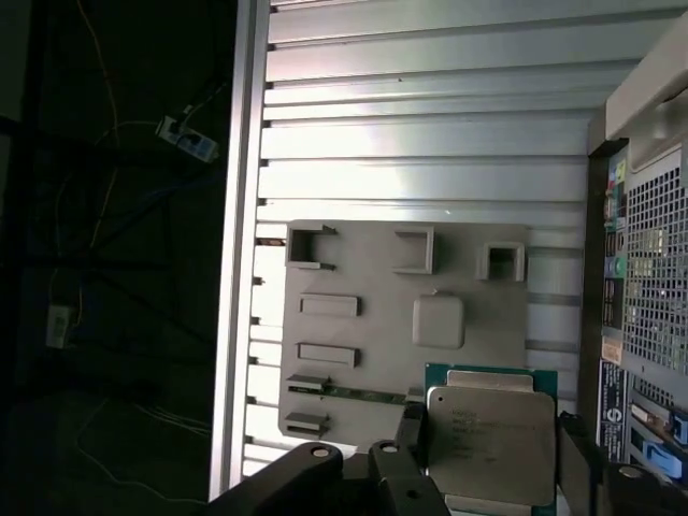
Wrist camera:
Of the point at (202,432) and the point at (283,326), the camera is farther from the point at (202,432).
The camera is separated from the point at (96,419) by 1.30 meters.
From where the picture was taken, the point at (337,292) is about 0.39 meters away.
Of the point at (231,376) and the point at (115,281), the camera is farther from the point at (115,281).
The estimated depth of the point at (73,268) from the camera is 1.30 meters.
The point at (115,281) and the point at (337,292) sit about 1.15 meters from each other.
